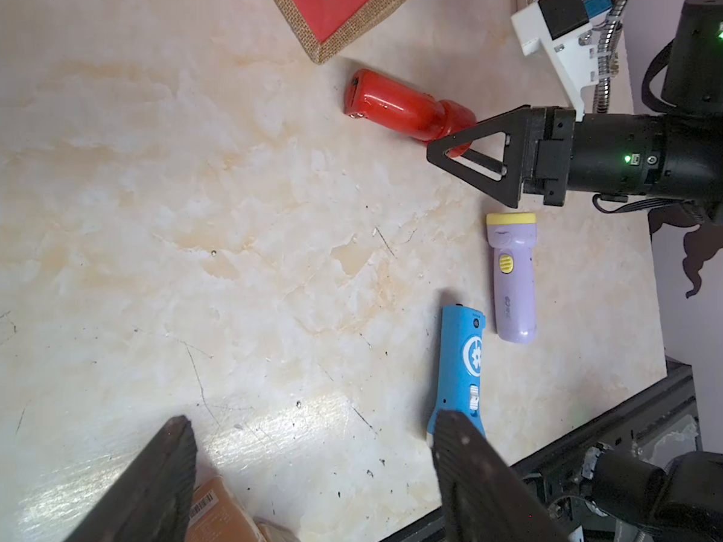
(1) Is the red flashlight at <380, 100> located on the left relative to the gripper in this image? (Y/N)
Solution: N
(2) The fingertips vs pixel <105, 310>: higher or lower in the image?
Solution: In the image, the fingertips appear lower than pixel <105, 310>.
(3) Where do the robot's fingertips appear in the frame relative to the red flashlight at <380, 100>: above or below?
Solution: In the frame, the robot's fingertips are below the red flashlight at <380, 100>.
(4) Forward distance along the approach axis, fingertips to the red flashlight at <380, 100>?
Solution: 27.0 cm ahead.
